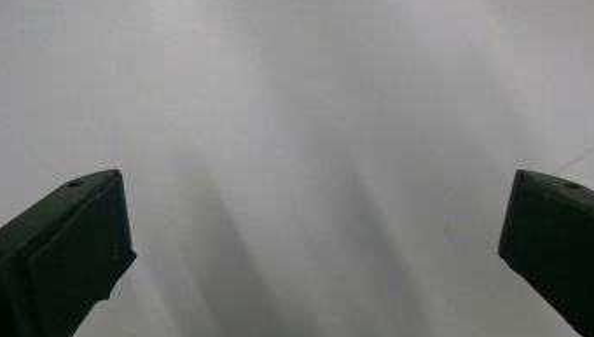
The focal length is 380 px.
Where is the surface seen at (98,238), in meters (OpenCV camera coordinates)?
(-0.040, 0.014, 0.075)

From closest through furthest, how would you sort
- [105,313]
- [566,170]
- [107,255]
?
[107,255]
[105,313]
[566,170]

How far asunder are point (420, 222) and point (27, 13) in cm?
15.7

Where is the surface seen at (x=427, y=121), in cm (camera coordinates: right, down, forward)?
(4.7, -1.7, 13.9)

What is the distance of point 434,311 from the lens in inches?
5.17

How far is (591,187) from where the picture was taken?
0.14 m

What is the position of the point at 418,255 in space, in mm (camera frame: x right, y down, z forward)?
(42, 30, 133)

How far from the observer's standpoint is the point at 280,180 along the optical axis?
132 mm

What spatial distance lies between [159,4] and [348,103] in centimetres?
7.7

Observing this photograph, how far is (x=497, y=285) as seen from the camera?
0.13m

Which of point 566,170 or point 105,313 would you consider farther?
point 566,170

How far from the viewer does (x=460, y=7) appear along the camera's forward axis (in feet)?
0.48

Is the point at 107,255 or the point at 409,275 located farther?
the point at 409,275

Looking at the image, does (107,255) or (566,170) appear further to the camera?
(566,170)

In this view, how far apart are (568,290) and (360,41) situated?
3.97 inches

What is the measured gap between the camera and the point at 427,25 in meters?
0.14

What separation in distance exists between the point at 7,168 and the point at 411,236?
0.460 feet

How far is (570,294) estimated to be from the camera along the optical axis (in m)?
0.07

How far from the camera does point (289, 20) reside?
5.48 inches

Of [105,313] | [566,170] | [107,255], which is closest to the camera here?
[107,255]

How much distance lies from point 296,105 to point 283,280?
61mm

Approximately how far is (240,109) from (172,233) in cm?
4.9

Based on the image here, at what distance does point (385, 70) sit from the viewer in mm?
140
